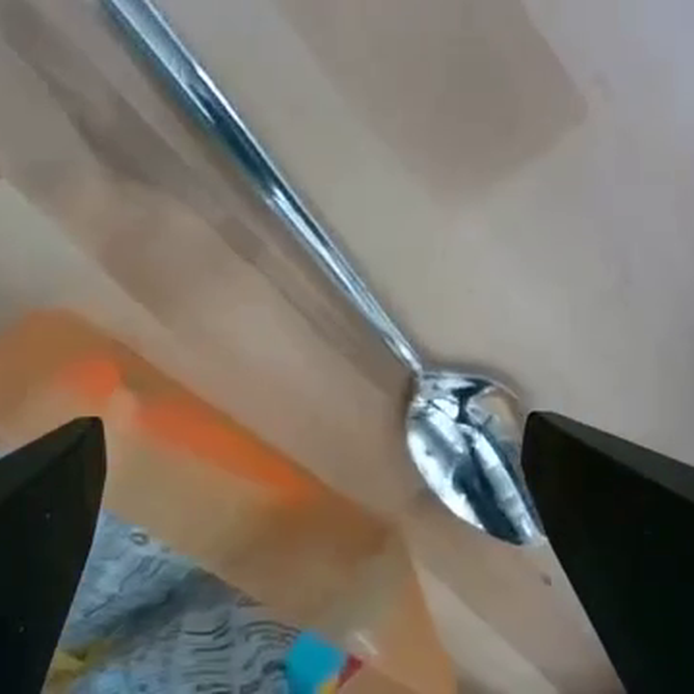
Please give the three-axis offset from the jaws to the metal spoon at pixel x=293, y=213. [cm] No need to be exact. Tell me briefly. 0cm left, 3cm up and 9cm forward, gripper frame.
